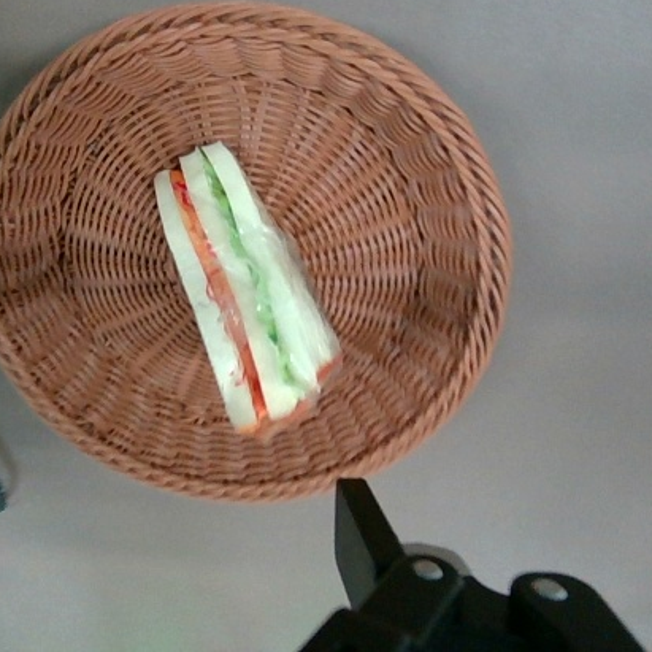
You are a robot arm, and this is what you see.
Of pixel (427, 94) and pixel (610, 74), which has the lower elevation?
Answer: pixel (610, 74)
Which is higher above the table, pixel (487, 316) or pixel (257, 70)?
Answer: pixel (487, 316)
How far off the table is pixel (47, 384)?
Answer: roughly 4.8 cm
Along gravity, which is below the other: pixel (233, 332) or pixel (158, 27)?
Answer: pixel (158, 27)
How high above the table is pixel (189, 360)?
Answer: roughly 1.6 cm
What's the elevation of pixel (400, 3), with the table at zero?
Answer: roughly 0.0 cm
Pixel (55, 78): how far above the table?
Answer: roughly 5.1 cm
